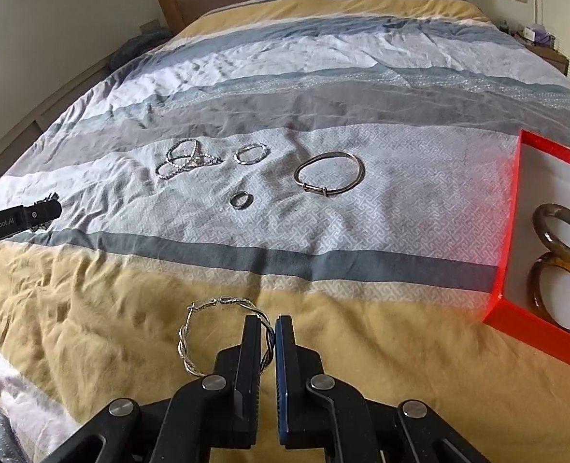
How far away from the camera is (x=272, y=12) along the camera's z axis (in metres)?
1.062

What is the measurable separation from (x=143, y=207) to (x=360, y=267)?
251 millimetres

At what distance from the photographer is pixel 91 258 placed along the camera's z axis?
28.3 cm

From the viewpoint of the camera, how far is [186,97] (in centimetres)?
55.8

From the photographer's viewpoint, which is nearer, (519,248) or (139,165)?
(519,248)

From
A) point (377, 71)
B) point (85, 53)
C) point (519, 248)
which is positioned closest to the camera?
point (519, 248)

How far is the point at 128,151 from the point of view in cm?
43.7

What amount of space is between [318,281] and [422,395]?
109mm

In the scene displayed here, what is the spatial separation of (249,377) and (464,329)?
0.523 feet

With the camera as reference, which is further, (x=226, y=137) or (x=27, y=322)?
(x=226, y=137)

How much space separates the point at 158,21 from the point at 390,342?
2262mm

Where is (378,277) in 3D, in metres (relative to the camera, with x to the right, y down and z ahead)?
(0.067, 0.032, 0.204)

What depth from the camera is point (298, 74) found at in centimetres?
51.4

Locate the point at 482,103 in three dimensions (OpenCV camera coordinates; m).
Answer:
(0.287, -0.189, 0.333)

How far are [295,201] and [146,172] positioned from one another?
9.11 inches

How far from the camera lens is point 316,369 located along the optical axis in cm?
8.2

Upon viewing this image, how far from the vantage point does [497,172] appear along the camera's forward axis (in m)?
0.240

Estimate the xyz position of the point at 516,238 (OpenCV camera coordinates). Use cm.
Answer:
(18.6, 0.2, 18.6)

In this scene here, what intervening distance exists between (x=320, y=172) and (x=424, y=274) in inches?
5.89

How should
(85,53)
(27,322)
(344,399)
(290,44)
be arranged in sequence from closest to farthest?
(344,399) → (27,322) → (290,44) → (85,53)

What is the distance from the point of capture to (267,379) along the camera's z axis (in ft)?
0.575

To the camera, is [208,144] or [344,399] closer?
[344,399]

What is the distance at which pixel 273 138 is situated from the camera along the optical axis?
354 millimetres
